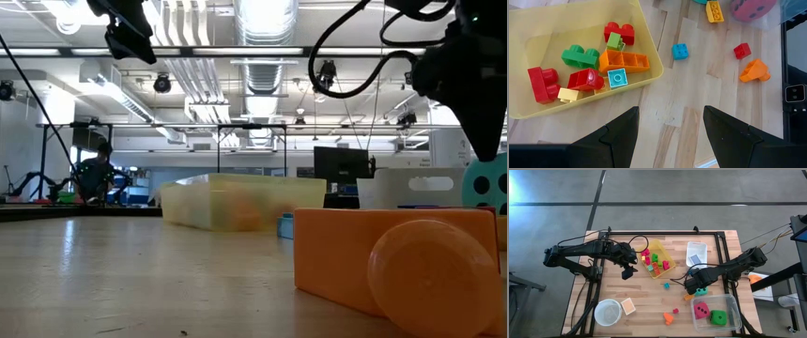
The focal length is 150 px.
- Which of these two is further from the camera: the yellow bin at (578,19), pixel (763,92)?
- Pixel (763,92).
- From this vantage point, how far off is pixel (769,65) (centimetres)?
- 43.0 cm.
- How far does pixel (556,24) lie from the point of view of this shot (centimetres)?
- 31.7 cm.
